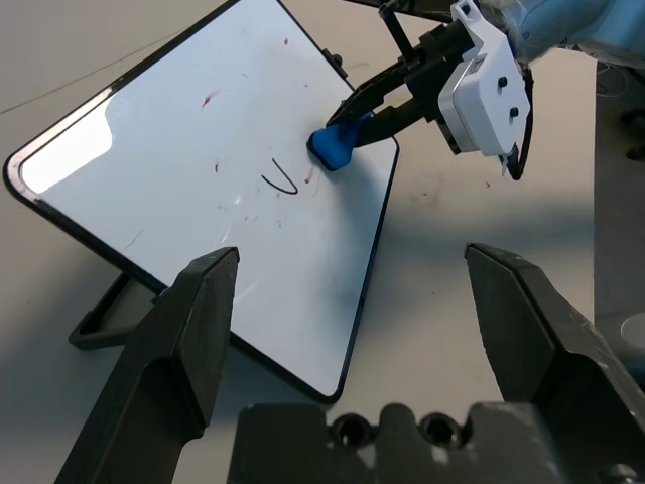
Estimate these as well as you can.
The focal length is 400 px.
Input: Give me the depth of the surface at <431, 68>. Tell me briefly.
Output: Maybe 10.0 inches.
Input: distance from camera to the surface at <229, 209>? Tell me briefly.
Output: Close to 8.8 inches.
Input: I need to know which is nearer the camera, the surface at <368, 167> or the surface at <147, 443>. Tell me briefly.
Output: Pretty sure it's the surface at <147, 443>.
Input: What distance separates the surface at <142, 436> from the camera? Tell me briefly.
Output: Maybe 2.8 inches.
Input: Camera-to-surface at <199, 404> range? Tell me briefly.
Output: Maybe 3.4 inches.
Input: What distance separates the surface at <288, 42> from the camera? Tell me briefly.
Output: I'd say 13.4 inches.
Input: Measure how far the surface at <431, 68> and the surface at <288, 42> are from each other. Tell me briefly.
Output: They're about 5.7 inches apart.
